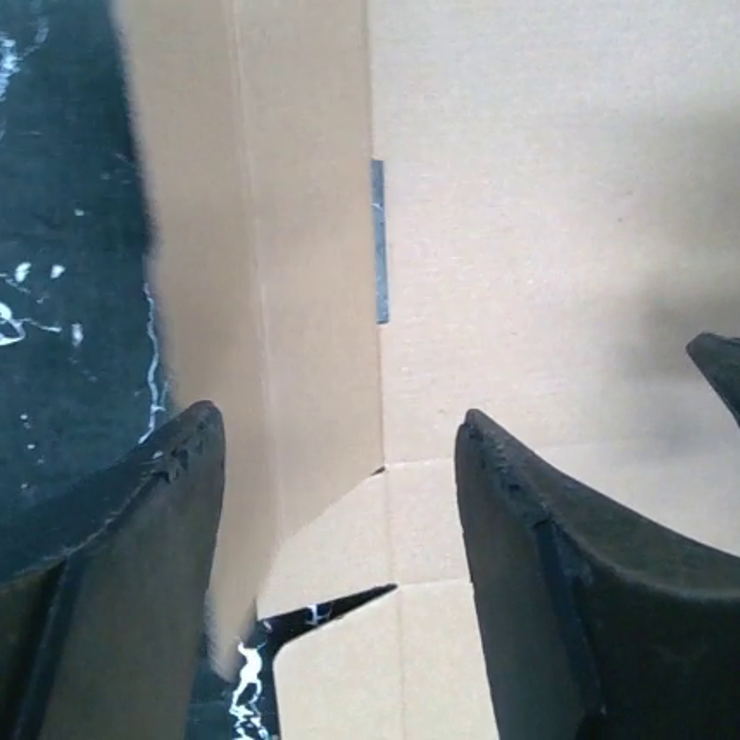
Prompt: quick check: the box at (628, 85) left or right of the tool tip
Response: right

Prompt: In this picture, how far from the camera is the box at (628, 85), in metres? Digits only.
Response: 0.256

